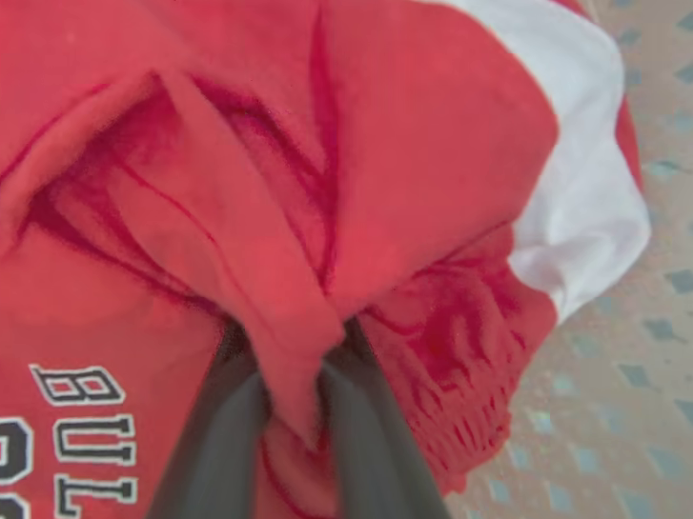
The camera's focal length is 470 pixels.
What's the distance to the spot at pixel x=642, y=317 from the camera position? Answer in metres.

0.111 metres

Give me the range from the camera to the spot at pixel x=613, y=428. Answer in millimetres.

112 millimetres

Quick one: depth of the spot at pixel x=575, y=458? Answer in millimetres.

118 millimetres

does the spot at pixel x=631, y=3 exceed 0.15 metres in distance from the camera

no

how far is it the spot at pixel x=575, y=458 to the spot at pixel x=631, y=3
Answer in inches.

4.4 inches

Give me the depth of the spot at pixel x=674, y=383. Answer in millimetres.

102 millimetres

